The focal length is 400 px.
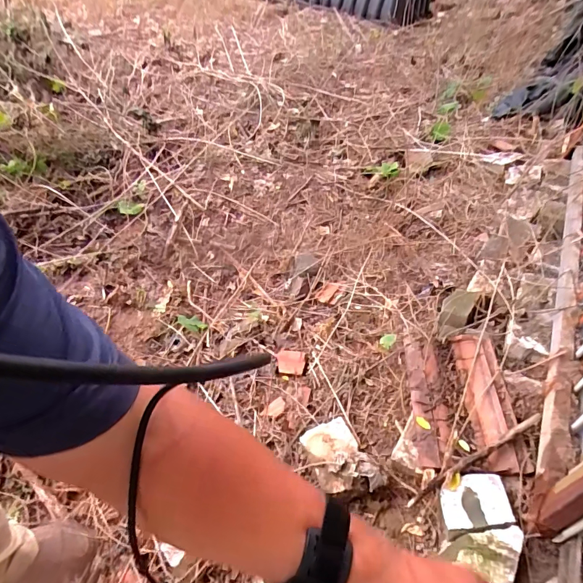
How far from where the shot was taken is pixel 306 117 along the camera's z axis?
7.836 ft

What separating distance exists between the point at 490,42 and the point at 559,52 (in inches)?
18.27

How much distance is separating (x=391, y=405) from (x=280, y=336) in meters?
0.40

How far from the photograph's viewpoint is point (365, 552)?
0.29m

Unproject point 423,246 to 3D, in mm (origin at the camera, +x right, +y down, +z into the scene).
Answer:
(463, -159, 1424)

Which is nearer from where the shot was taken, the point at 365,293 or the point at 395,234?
the point at 365,293

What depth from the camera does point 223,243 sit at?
164.6 centimetres

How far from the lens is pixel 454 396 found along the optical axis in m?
0.92

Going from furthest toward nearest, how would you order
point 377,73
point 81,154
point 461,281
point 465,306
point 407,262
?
point 377,73, point 81,154, point 407,262, point 461,281, point 465,306

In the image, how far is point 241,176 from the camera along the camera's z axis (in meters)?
1.91

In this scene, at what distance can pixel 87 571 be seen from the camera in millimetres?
864

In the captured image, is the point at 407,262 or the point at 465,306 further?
the point at 407,262

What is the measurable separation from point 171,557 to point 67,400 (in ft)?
2.61

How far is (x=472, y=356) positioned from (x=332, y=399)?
366mm

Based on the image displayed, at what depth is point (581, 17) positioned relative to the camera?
1.69 meters

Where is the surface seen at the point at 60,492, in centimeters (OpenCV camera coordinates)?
(-57.9, 50.3, 97.1)

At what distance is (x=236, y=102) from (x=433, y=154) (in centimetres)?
129.5

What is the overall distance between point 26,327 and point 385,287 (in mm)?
1229

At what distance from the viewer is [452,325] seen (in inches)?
42.00

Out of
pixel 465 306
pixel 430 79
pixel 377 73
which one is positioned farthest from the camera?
pixel 377 73

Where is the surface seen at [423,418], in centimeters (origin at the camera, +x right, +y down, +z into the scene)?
(29.4, 28.5, 89.7)

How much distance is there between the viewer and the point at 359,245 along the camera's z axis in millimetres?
1492
